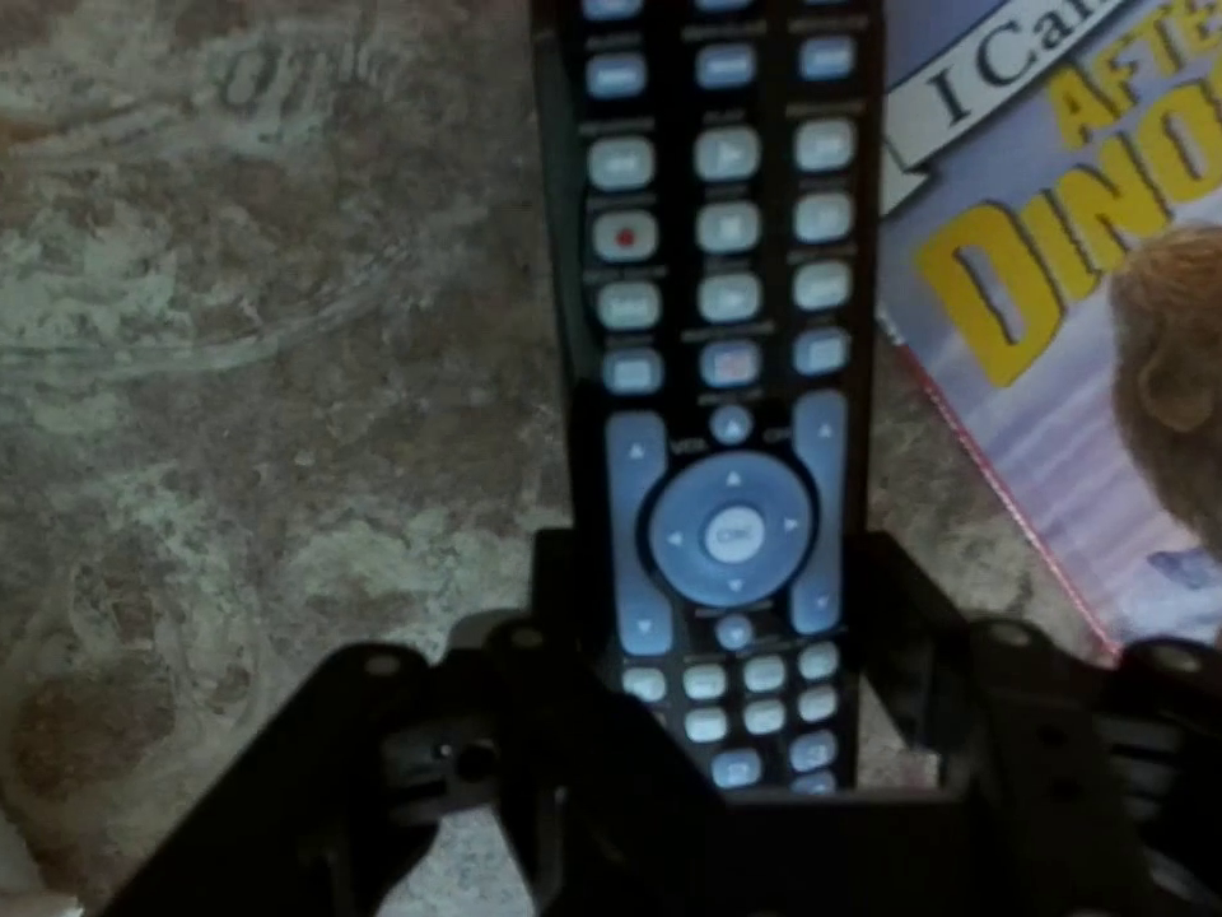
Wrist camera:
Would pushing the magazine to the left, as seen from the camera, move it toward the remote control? yes
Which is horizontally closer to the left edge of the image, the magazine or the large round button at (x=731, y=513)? the large round button
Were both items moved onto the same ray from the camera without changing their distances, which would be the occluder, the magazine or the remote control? the remote control
